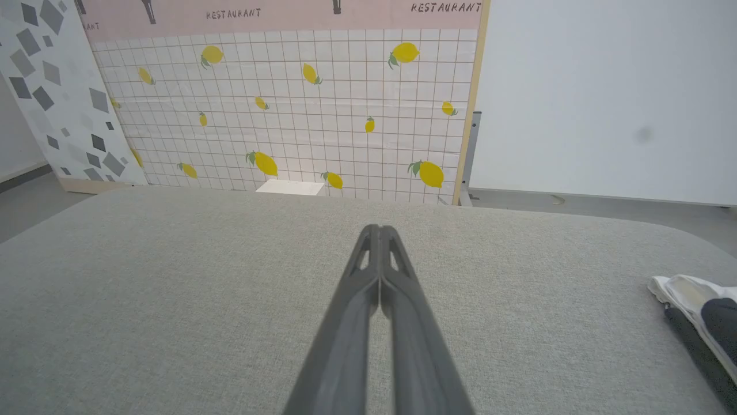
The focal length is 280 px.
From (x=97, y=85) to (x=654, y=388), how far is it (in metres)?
1.541

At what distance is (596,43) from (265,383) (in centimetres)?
115.3

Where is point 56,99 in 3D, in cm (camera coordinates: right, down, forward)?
(-122.8, -42.5, 104.3)

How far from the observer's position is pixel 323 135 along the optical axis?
0.934 m

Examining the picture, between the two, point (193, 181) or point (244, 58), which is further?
point (193, 181)

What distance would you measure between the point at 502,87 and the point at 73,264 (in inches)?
43.30

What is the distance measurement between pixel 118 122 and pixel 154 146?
156 mm

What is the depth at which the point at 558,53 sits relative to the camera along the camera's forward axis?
847mm

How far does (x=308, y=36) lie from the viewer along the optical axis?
79.3 centimetres

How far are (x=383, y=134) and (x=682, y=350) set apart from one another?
788mm

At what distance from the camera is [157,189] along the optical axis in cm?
52.9

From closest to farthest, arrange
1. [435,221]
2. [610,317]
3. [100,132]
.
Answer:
[610,317] → [435,221] → [100,132]

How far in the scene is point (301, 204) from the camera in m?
0.448

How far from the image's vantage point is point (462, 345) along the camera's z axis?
22.8 cm

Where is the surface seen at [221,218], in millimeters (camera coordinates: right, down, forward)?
(-214, 17, 412)

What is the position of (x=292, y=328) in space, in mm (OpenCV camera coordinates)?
(-66, 106, 246)

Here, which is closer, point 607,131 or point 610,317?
point 610,317

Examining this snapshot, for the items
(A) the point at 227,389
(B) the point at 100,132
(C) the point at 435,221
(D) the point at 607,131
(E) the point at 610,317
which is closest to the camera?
(A) the point at 227,389

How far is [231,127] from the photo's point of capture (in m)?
0.980

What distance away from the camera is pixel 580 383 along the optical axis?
200 mm

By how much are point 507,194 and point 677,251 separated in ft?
2.570

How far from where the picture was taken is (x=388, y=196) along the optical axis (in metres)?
0.990

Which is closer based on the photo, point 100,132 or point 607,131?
point 607,131
